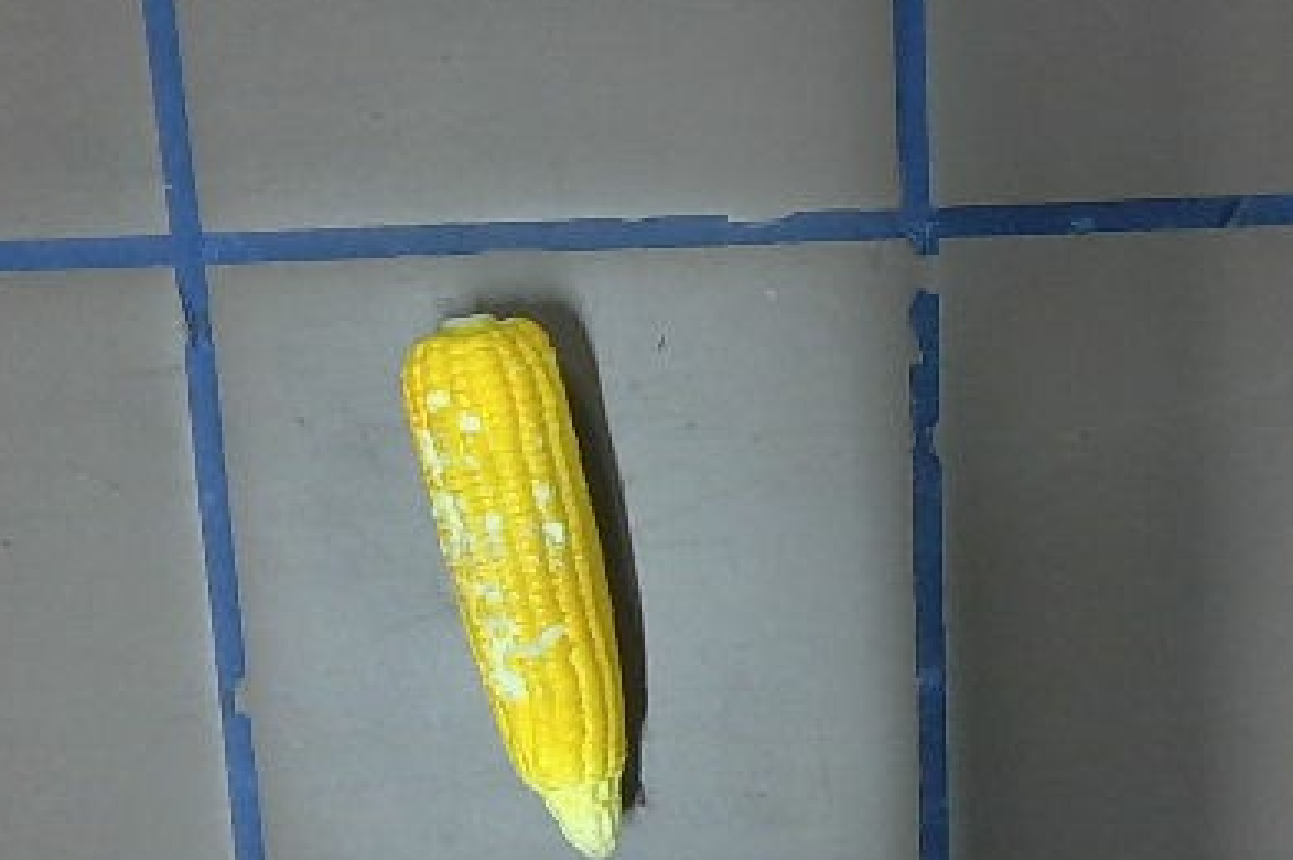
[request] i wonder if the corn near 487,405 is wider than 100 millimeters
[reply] no
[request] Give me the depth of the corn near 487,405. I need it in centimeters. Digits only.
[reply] 46.1
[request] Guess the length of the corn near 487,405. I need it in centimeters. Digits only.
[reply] 18.3
